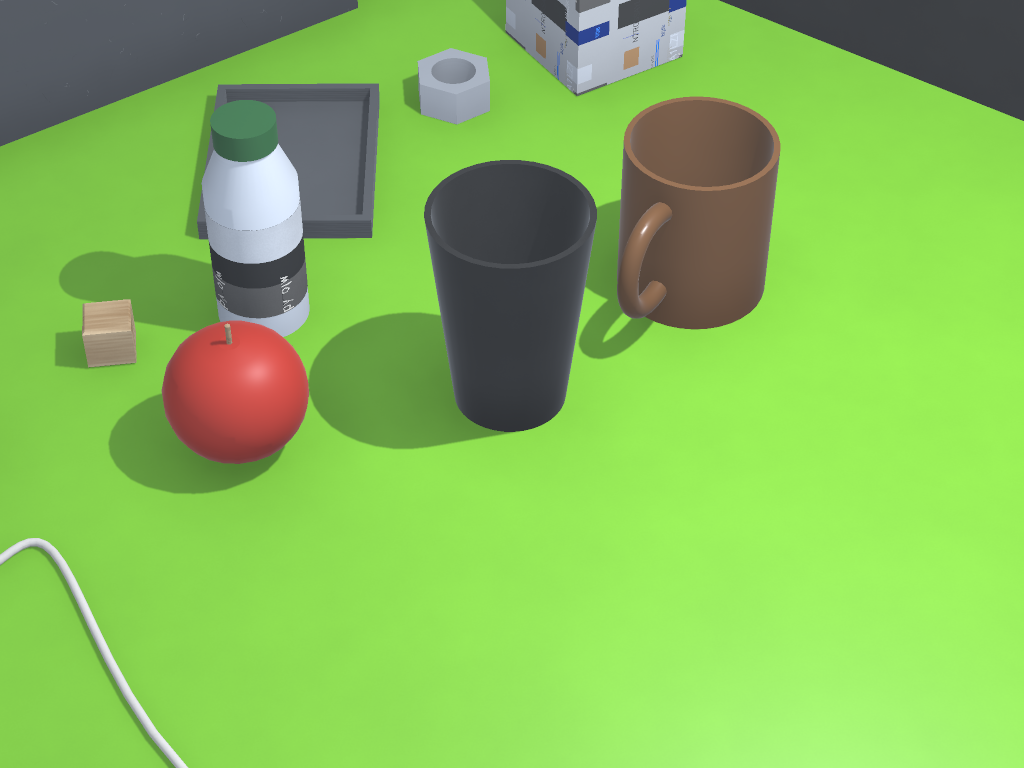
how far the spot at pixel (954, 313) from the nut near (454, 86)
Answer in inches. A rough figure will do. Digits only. 12
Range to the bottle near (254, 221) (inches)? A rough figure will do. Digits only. 37
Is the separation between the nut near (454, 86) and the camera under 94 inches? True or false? True
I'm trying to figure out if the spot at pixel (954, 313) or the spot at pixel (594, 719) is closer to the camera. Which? spot at pixel (594, 719)
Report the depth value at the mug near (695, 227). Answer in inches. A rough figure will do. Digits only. 38
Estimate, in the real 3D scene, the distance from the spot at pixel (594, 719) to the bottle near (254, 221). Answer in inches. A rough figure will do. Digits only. 11
